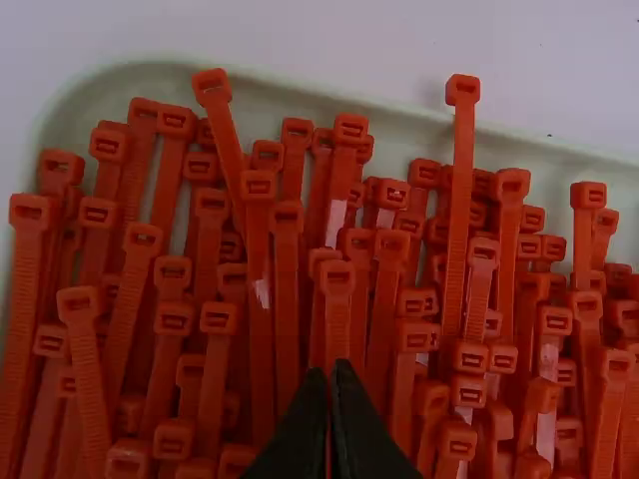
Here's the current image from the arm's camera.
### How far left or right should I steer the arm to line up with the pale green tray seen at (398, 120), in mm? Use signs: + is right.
21

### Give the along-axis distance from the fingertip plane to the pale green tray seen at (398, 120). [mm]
53

